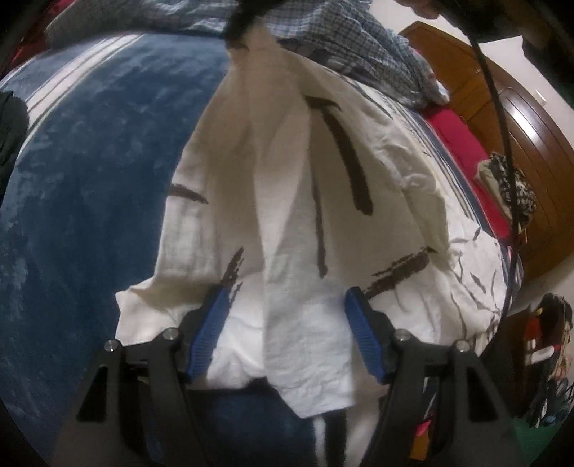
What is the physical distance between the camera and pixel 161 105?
6.38 inches

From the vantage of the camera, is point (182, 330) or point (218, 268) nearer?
point (182, 330)

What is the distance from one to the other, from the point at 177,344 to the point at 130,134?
0.538 ft

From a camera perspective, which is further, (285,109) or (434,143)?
(434,143)

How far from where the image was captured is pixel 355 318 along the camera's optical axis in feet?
0.312

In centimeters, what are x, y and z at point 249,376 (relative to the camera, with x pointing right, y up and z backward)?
(-1.8, -6.9, -9.0)

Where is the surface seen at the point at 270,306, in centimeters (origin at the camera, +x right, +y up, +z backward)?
(-0.8, -3.4, -9.9)

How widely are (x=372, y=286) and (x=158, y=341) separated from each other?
11.8cm

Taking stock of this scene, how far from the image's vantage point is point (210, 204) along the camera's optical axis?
0.109m

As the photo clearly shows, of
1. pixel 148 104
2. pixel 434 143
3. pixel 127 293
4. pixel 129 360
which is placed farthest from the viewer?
pixel 434 143

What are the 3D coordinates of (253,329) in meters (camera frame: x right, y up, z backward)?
(-0.016, -0.046, -0.099)

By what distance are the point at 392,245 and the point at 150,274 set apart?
0.144 metres

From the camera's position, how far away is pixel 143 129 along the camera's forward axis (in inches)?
5.54

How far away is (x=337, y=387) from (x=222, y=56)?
43.2 cm

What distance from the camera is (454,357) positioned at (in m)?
0.052

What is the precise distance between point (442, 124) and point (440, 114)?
0.060 meters

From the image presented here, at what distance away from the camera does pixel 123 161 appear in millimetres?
122

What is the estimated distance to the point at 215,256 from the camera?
0.348ft

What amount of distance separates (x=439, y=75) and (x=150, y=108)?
101.1cm

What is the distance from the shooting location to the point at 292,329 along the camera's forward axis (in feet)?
0.332

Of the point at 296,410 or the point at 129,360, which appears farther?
the point at 296,410

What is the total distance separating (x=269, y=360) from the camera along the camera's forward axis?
3.62 inches

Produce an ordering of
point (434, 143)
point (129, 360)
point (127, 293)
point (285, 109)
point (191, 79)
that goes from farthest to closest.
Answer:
1. point (434, 143)
2. point (191, 79)
3. point (285, 109)
4. point (127, 293)
5. point (129, 360)
